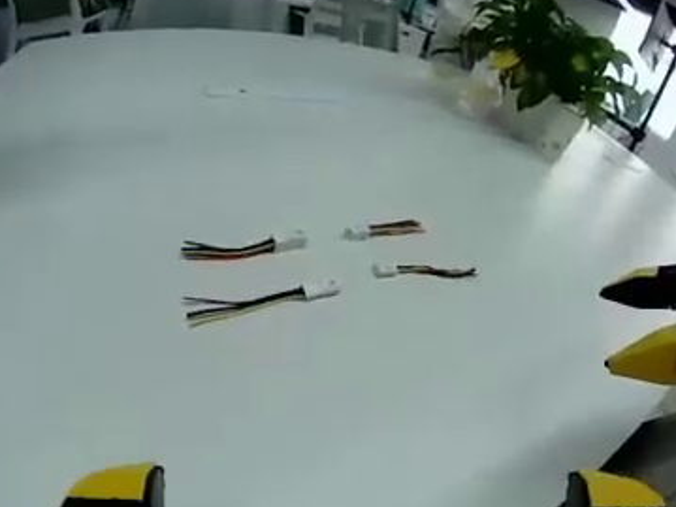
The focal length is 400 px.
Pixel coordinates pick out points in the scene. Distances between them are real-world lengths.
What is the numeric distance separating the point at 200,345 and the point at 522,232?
0.35 m

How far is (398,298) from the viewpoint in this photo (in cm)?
27.9

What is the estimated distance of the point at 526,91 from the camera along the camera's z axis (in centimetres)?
65.0

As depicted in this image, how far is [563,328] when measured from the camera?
29.8 cm

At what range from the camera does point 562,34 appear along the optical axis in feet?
1.92

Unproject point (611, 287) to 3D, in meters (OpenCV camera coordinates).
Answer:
(0.188, 0.020, 0.227)

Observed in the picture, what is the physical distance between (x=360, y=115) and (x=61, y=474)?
0.56 metres

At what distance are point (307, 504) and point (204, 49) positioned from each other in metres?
0.83

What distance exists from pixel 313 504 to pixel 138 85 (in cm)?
57.8

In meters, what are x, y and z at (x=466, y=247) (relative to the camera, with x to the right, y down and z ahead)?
(0.118, -0.006, 0.353)

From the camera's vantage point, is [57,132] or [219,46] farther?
[219,46]

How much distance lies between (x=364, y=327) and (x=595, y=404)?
18.9 centimetres

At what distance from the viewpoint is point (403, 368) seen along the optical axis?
230 mm

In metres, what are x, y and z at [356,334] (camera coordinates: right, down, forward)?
(0.011, 0.050, 0.243)

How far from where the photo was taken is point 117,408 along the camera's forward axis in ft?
0.55

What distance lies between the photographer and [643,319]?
1.140ft

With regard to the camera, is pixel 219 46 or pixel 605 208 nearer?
pixel 605 208

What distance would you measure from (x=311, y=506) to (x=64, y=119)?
1.600 feet

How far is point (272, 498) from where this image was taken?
6.03 inches

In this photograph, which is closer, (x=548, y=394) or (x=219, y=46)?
(x=548, y=394)

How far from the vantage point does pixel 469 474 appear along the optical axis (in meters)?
0.18

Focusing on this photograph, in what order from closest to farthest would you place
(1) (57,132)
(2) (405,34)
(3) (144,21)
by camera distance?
(1) (57,132) → (3) (144,21) → (2) (405,34)

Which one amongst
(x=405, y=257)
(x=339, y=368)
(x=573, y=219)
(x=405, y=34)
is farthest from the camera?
(x=405, y=34)
